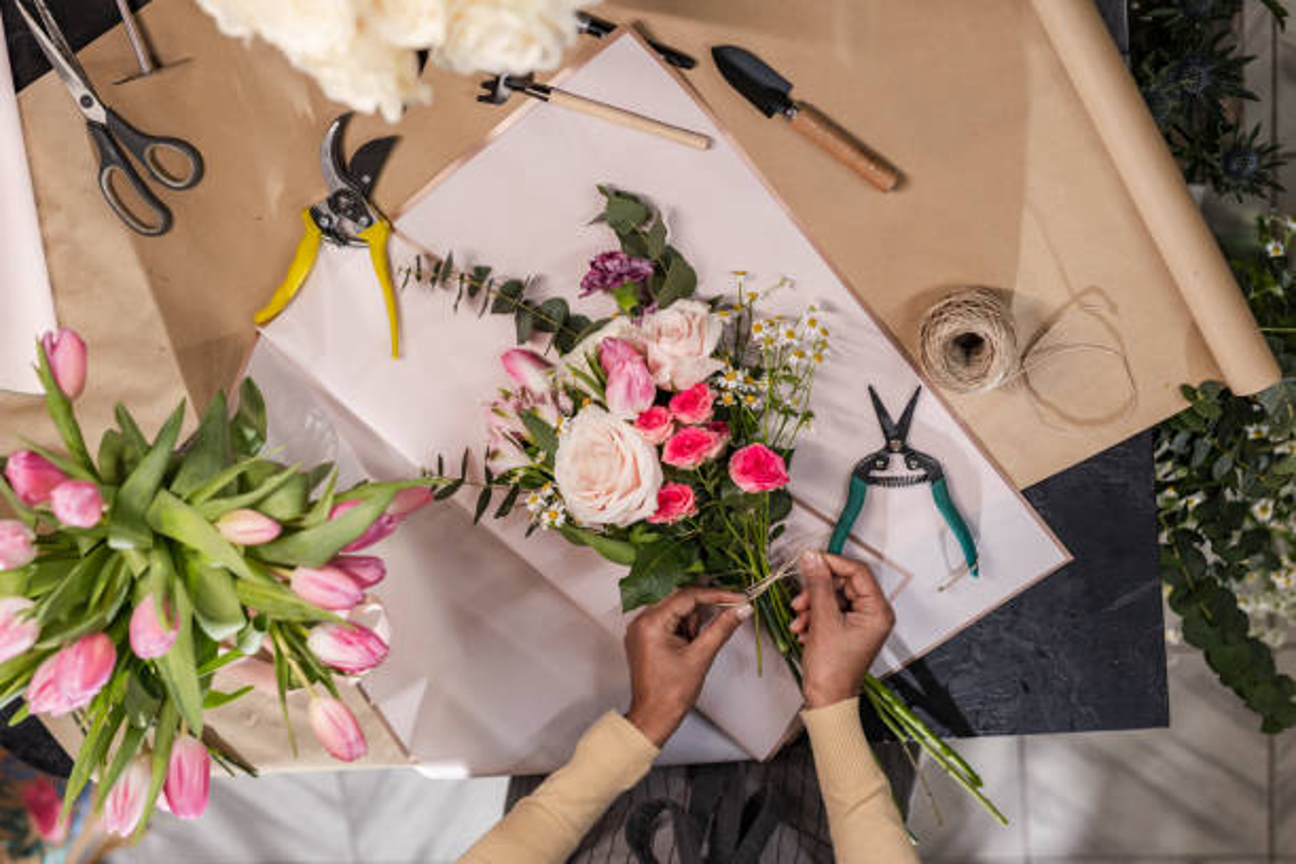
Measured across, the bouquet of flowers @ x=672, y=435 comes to 27.4 centimetres.
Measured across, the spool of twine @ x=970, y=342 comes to 8.4 centimetres.
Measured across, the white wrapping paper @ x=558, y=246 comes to 56.6 centimetres.
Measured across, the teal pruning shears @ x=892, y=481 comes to 11.3 centimetres.
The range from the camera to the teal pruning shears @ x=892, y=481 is 97.5 centimetres.
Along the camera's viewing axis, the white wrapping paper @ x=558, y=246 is 97.3 centimetres out.
